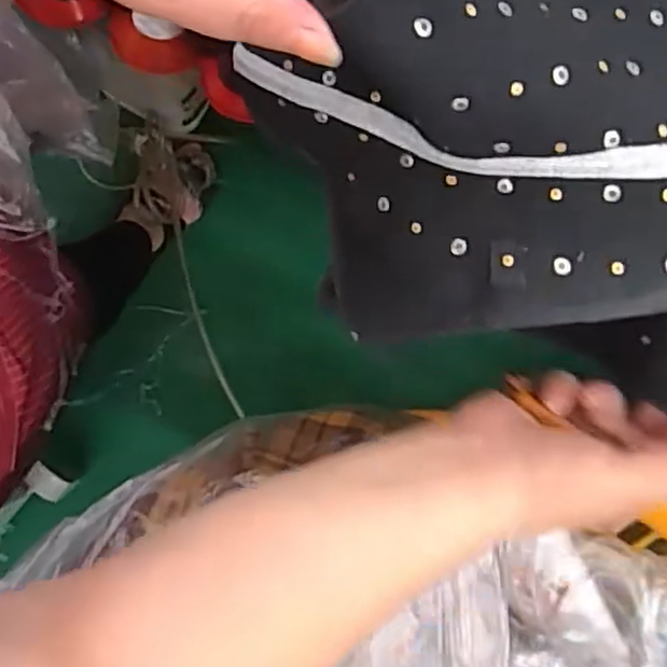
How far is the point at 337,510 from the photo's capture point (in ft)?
1.10

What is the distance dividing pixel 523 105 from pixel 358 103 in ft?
0.26

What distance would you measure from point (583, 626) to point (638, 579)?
50 mm

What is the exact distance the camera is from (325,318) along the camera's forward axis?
3.397ft

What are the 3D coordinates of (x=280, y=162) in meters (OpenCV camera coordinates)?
(-0.083, -0.268, 1.083)

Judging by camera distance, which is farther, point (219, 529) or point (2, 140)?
point (2, 140)

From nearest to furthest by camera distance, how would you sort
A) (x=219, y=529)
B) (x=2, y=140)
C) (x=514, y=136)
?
(x=514, y=136), (x=219, y=529), (x=2, y=140)

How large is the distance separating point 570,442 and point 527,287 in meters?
0.08

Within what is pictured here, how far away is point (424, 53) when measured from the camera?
0.26 metres

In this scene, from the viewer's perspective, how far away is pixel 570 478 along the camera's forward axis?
0.34 meters

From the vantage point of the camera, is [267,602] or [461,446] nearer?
[267,602]

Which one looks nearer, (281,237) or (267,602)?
(267,602)

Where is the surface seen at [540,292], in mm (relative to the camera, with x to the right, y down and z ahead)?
(89, -21, 326)

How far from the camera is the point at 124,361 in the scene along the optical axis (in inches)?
40.77

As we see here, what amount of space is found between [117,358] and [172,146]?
0.31 meters

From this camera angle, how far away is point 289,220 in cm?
107.3

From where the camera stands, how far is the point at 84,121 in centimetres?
57.7

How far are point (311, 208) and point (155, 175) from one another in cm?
24.2

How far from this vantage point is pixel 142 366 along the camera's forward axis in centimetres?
104.1

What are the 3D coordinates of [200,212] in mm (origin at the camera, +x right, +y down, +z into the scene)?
(-191, -176, 1009)

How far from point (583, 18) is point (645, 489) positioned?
204 millimetres

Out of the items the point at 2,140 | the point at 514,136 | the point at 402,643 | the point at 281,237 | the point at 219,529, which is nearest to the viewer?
the point at 514,136

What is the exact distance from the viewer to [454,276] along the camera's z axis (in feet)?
1.12
